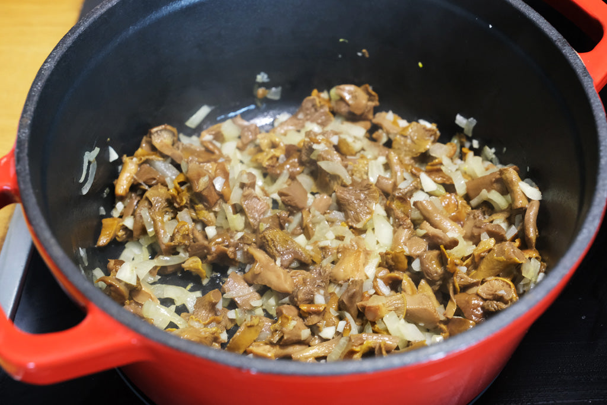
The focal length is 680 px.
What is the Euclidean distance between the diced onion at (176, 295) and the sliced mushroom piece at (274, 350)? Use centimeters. 4.8 cm
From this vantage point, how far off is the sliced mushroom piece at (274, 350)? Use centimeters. 24.7 cm
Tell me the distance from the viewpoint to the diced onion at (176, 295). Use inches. 10.6 in
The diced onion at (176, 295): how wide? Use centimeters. 0.7 cm
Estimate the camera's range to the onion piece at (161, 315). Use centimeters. 25.4 cm
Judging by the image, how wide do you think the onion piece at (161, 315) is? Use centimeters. 0.8 cm
